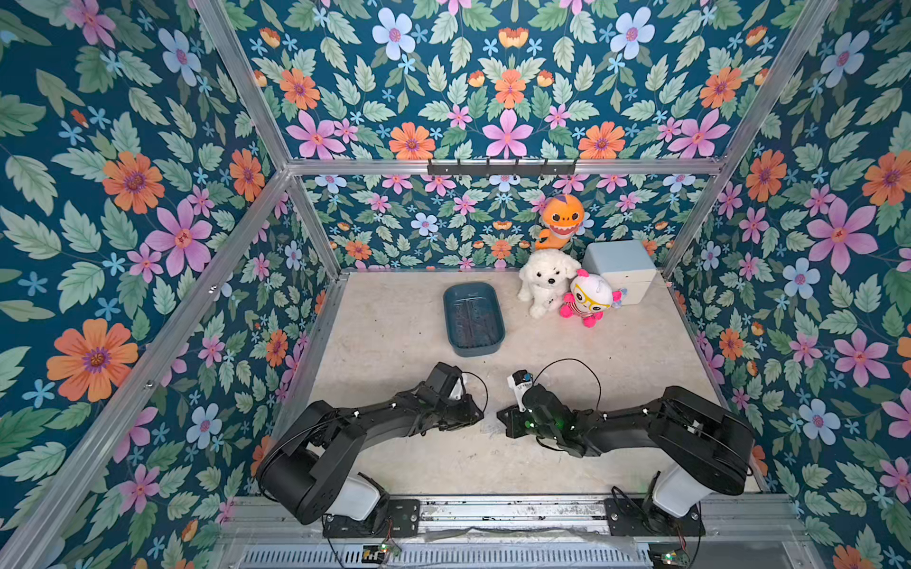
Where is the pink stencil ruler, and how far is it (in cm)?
(468, 316), 109.4 cm
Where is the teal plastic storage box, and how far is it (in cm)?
(473, 312), 111.9 cm
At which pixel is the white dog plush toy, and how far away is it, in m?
(545, 274), 0.981 m
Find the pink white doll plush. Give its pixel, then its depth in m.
(590, 295), 0.965 m
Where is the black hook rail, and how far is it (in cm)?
(512, 167), 93.0 cm
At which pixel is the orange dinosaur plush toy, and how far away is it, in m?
(563, 215), 0.983 m
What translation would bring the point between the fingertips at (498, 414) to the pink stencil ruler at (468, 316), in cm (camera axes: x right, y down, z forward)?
-8.5, -24.2, 20.6
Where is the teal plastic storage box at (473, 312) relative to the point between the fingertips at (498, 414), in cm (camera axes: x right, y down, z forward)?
-6.9, -25.2, 23.1
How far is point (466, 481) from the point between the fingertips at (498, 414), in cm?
17.2
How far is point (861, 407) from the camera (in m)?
0.64
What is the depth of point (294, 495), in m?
0.43
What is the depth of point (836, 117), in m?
0.67
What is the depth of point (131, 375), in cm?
54.6
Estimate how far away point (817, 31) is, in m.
0.71
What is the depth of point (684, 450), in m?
0.46
